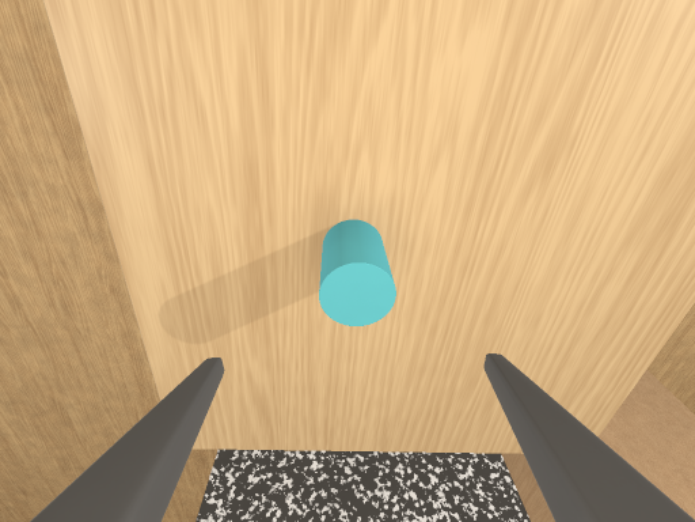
[INFO] closer one (the spot at pixel (660,481), the cylinder at pixel (354,275)): The cylinder at pixel (354,275).
[INFO] Euclidean the spot at pixel (208,184)–the cylinder at pixel (354,275): 5.3 inches.
[INFO] nearest to cam (the spot at pixel (371,14)|the spot at pixel (208,184)): The spot at pixel (371,14).
[INFO] the spot at pixel (545,150) distance from viewpoint: 9.7 inches.
